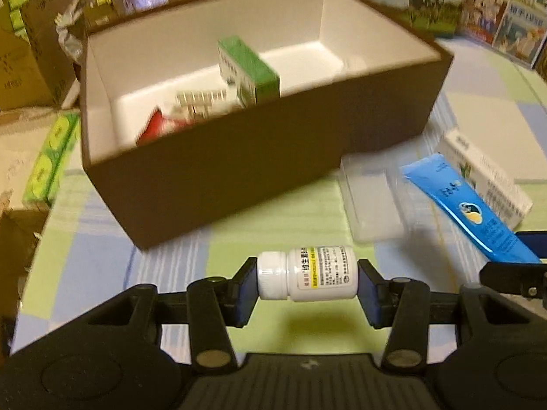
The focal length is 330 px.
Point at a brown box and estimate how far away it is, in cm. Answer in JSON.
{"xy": [360, 81], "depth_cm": 24.9}
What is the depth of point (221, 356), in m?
0.061
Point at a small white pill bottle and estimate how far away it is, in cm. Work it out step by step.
Location: (307, 272)
Edge pixels: (305, 247), (309, 301)
Span in the image = √((309 − 305)² + (301 − 247)²) = 54 px
Physical span ≈ 2.5 cm
Depth = focal length × physical span / span in the image = 330 × 2.5 / 54 = 15.3 cm
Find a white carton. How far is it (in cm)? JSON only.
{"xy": [496, 188], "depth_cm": 29.5}
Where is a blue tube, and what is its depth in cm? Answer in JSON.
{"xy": [433, 176], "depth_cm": 20.5}
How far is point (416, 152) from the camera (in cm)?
36.6
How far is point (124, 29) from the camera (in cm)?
31.6
